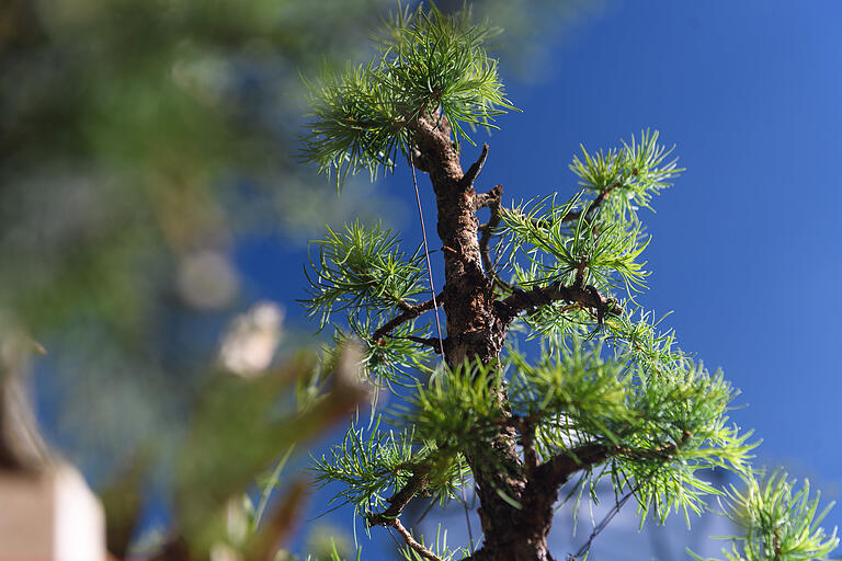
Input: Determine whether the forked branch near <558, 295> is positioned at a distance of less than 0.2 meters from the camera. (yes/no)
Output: no
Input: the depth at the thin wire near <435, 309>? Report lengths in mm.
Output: The camera is separated from the thin wire near <435, 309> by 376 millimeters.
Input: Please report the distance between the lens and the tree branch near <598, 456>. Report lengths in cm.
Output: The tree branch near <598, 456> has a depth from the camera of 32.4 centimeters.
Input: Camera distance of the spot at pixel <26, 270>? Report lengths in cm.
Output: The range from the camera to the spot at pixel <26, 270> is 20.2 centimeters.
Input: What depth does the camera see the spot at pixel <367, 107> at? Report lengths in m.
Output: The distance between the lens and the spot at pixel <367, 107> is 0.425 meters.
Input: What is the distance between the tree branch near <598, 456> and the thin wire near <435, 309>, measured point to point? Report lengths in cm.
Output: The segment joining the tree branch near <598, 456> and the thin wire near <435, 309> has a length of 9.0 centimeters.
